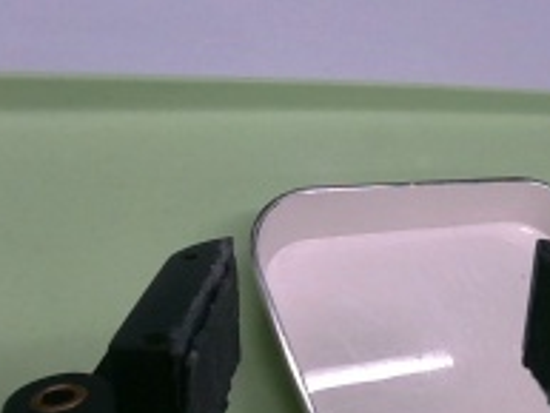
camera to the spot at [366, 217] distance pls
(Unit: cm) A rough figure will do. 22 cm.
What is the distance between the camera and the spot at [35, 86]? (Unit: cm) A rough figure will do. Around 22 cm.
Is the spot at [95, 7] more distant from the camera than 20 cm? yep
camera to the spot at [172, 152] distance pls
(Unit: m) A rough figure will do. Maybe 0.23 m.
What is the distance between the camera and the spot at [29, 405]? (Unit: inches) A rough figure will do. Around 3 in.
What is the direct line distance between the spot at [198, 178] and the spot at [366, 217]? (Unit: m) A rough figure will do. I get 0.06 m.
